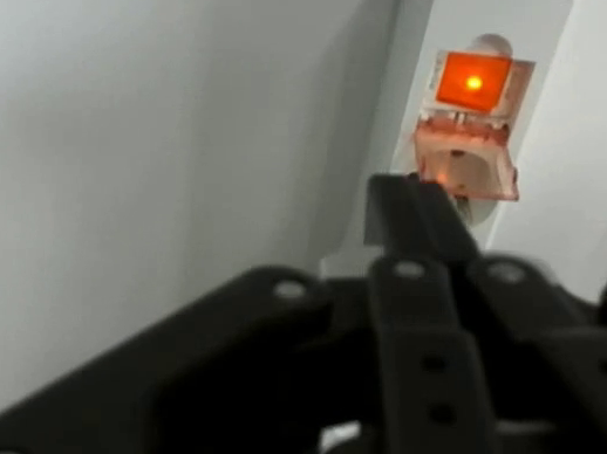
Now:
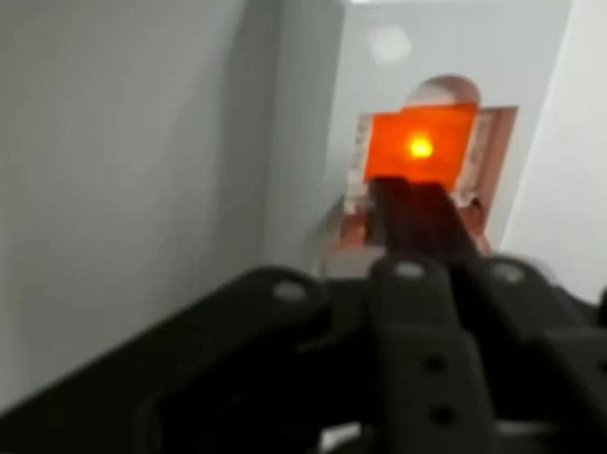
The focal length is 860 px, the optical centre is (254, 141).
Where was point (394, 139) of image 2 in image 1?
[458, 73]
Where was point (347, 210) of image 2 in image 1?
[423, 120]
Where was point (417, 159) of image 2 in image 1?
[471, 90]
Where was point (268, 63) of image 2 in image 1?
[388, 24]
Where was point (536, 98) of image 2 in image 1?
[546, 60]
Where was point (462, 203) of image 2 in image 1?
[496, 127]
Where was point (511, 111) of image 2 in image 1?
[531, 65]
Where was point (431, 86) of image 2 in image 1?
[484, 41]
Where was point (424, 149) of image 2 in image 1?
[476, 83]
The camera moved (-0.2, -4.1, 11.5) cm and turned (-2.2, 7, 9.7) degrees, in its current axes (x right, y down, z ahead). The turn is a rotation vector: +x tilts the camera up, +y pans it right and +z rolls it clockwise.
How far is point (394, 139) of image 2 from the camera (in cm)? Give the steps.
Same point in image 1: (458, 73)
Lens distortion: small
Corrected for the turn = (458, 73) rotated by (2.2, -7, -9.7) degrees = (334, 17)
Shift in y = 17 - 139 = -122 px
Pixels from centre = 17 - 141 = -124 px
Depth = (focal length * move down - pixels from centre * move ahead) / shift = (860 * (-4.1) - (-124) * 11.5) / (-122) = (-3526 - (-1426)) / (-122) = -2100 / (-122) = 17.2 cm
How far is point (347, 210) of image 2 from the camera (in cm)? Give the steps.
Same point in image 1: (423, 120)
Lens distortion: small
Corrected for the turn = (423, 120) rotated by (2.2, -7, -9.7) degrees = (308, 69)
Shift in y = 69 - 210 = -141 px
Pixels from centre = 69 - 141 = -72 px
Depth = (focal length * move down - pixels from centre * move ahead) / shift = (860 * (-4.1) - (-72) * 11.5) / (-141) = (-3526 - (-828)) / (-141) = -2698 / (-141) = 19.1 cm
